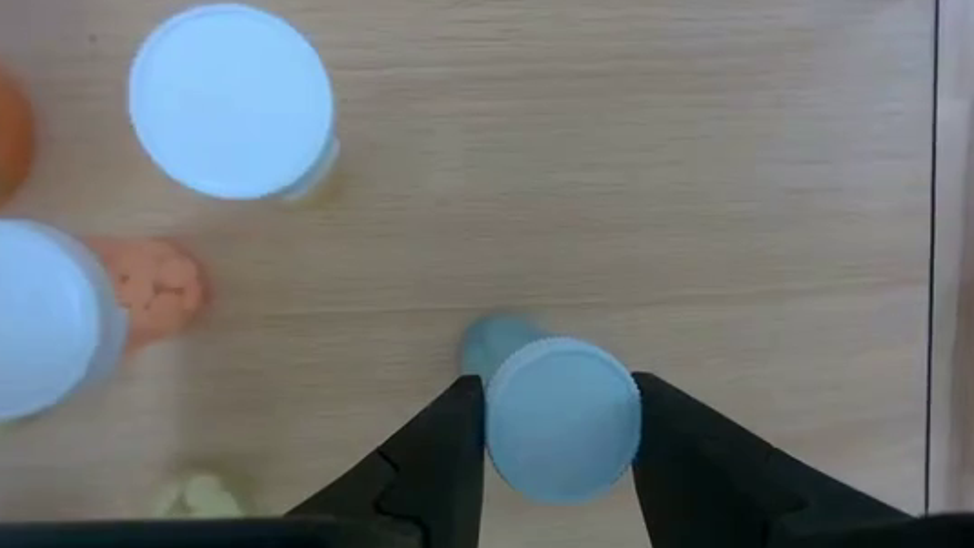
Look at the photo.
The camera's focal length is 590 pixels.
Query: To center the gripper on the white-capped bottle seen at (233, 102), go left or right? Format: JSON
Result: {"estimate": "left"}
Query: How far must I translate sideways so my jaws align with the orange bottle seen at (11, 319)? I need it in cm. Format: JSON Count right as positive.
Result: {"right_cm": -7.1}
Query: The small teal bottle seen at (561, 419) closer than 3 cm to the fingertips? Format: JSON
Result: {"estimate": true}
